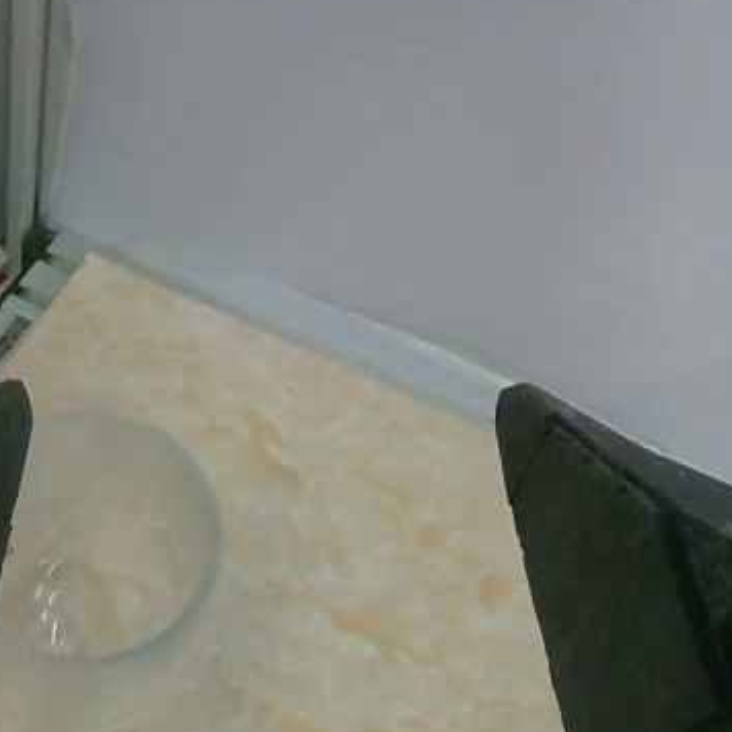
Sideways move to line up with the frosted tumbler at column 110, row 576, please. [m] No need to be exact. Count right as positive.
-0.07
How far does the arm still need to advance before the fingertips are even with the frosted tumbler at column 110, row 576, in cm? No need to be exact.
5
